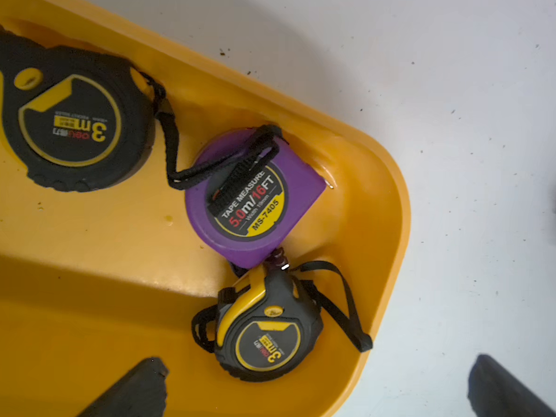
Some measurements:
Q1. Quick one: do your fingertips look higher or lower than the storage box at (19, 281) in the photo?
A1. The fingertips are lower in the photo.

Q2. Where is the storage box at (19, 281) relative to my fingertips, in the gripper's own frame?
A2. Shift 0.165 meters left, 0.031 meters down and 0.072 meters forward.

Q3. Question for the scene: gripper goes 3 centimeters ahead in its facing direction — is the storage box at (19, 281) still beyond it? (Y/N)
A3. Y

